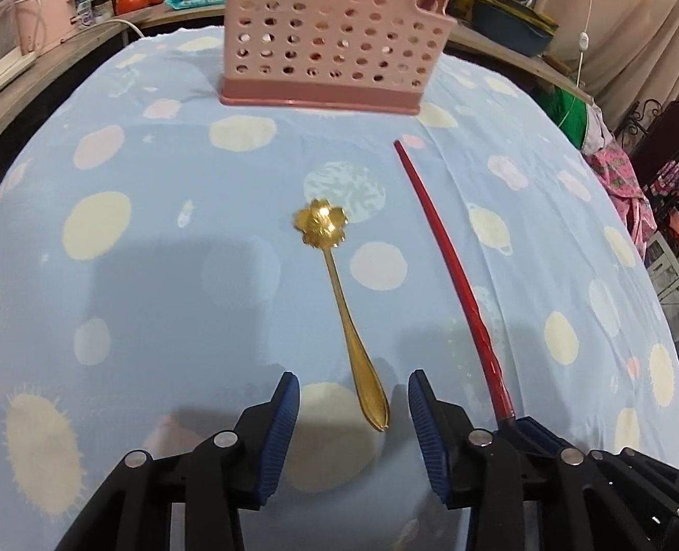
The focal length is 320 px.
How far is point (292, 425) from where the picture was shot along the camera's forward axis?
10.3 cm

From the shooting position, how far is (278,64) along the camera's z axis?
8.14 inches

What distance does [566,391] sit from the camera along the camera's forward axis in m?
0.14

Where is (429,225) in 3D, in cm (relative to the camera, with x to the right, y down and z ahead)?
(5.4, -3.1, 18.7)

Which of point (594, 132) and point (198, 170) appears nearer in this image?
point (198, 170)

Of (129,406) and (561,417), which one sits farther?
(561,417)

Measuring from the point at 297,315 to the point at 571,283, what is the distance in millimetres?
194

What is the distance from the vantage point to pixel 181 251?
5.97 inches

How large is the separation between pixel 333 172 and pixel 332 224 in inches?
1.99

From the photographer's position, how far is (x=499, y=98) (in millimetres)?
354

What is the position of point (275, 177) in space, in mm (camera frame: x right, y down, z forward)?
(-40, -61, 187)

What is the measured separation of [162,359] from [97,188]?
0.449ft

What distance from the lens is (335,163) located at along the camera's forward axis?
0.664ft

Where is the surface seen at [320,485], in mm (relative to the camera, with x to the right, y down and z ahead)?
(-9, 84, 107)

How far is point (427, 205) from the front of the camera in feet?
0.64

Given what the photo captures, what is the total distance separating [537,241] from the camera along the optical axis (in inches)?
7.89

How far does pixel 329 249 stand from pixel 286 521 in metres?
0.13

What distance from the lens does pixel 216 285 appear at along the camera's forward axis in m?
0.15

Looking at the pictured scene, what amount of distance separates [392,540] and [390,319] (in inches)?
4.10

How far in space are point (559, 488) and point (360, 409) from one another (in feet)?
0.29

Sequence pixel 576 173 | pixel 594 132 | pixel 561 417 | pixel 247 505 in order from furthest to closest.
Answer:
pixel 594 132 > pixel 576 173 > pixel 561 417 > pixel 247 505

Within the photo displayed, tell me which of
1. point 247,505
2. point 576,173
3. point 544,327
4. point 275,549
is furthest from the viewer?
point 576,173

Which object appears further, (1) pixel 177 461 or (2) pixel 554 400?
(2) pixel 554 400
